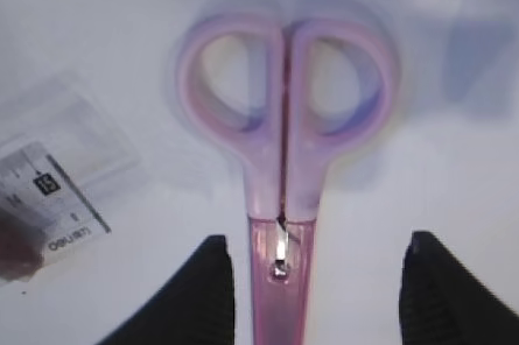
Please tell me how far I should go up or down in the gripper frame to center on the pink-handled scissors. Answer in a sentence. -> The pink-handled scissors are 0.3 inches up.
how much do we shift the wrist sideways to center the fingers on the pink-handled scissors
Tell me briefly. -> Roughly 0.3 inches to the left.
How much further along its pointing direction must the tool tip go to reach the level of the pink-handled scissors? Tell me briefly. -> About 1.3 inches, forward only.
